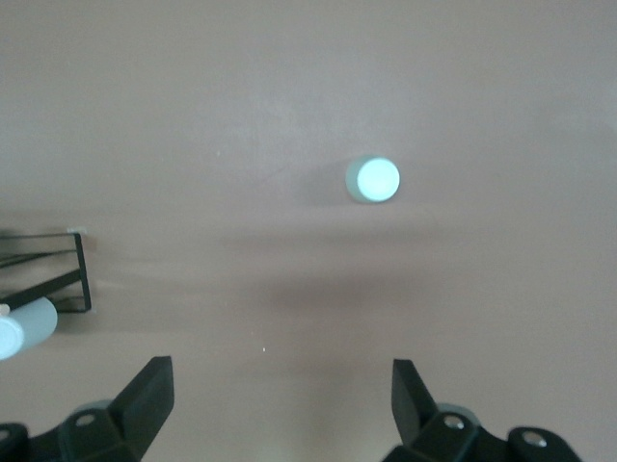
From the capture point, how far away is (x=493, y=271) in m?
0.599

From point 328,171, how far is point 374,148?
7.8 centimetres

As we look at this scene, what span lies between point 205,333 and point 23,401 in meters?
0.350

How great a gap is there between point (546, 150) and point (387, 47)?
289 mm

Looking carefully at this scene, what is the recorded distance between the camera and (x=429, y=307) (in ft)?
1.999

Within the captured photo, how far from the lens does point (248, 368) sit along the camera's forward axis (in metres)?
0.630

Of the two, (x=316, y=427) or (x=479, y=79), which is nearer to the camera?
(x=479, y=79)

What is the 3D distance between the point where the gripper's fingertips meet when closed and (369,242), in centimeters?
44.3

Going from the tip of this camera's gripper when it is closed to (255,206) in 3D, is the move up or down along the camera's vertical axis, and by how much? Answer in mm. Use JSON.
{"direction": "up", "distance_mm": 100}

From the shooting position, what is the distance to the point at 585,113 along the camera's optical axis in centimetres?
55.6

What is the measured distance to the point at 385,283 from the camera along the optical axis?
1.978ft

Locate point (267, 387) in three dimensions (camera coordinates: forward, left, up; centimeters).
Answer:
(63.6, 7.4, -26.5)

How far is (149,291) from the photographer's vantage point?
0.608 metres

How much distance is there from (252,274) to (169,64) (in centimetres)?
34.1

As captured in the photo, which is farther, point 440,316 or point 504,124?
point 440,316

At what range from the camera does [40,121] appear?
0.563 m

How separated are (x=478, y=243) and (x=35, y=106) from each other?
71.7 centimetres

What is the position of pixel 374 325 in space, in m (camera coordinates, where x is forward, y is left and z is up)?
(0.615, -0.105, -0.154)

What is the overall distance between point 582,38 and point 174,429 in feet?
2.957

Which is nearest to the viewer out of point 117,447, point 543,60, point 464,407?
point 117,447

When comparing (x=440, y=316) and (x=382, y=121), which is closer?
(x=382, y=121)

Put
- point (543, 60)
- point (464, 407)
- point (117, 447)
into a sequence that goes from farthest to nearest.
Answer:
point (464, 407)
point (543, 60)
point (117, 447)

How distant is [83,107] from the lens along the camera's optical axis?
1.835 ft

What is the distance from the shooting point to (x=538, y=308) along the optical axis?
608mm

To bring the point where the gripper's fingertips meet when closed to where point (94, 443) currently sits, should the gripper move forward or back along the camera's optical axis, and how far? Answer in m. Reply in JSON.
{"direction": "back", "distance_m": 0.065}

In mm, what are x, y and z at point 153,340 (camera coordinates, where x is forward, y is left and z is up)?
(622, 264, -181)

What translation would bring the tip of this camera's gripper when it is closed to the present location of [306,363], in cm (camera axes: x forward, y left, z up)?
(46.4, -0.3, -16.1)
